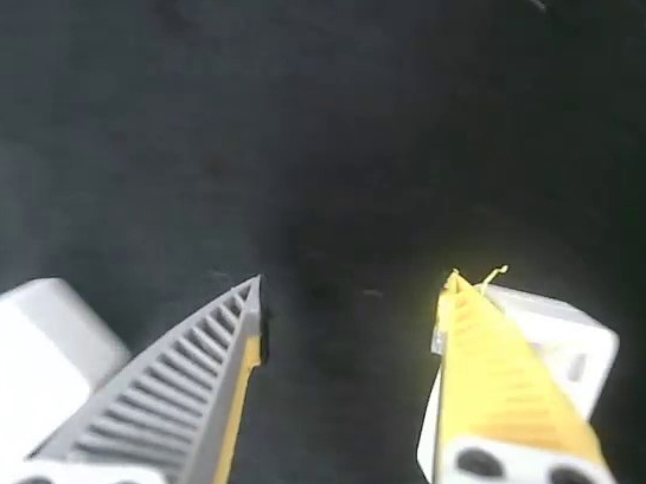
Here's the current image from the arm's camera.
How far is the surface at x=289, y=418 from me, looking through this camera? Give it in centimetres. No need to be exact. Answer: The camera is 14cm from the surface at x=289, y=418.
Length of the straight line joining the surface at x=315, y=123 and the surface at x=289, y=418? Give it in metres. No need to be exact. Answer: About 0.08m apart.
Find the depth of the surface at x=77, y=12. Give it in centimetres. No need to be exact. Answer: The camera is 13cm from the surface at x=77, y=12.
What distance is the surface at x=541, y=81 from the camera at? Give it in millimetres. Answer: Somewhere near 126mm.
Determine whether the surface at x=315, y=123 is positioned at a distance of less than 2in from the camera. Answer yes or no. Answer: no
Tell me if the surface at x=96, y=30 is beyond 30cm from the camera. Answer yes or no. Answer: no
